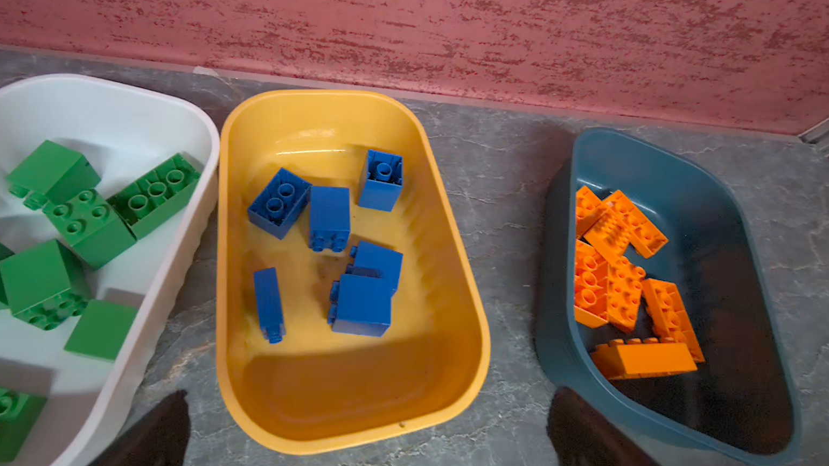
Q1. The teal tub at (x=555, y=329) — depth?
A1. 26.4 cm.

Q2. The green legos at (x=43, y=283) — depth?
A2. 22.9 cm.

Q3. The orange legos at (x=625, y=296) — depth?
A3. 32.7 cm.

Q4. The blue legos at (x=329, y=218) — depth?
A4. 28.6 cm.

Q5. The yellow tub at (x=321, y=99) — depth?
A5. 31.6 cm.

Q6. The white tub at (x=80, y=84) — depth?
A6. 27.6 cm.

